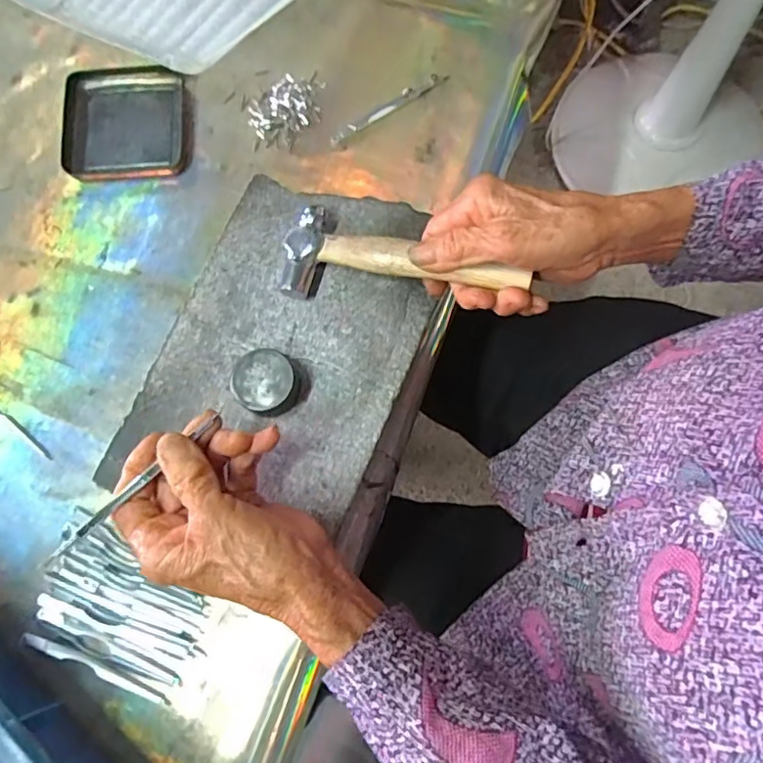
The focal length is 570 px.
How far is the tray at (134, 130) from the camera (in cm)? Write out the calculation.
Edge pixels: (62, 118), (192, 118)
Actual size: about 10.7 cm
Size in pixels = 192 - 62 = 130 px
Depth = focal length * actual size / size in pixels = 570 * 10.7 / 130 = 46.9 cm
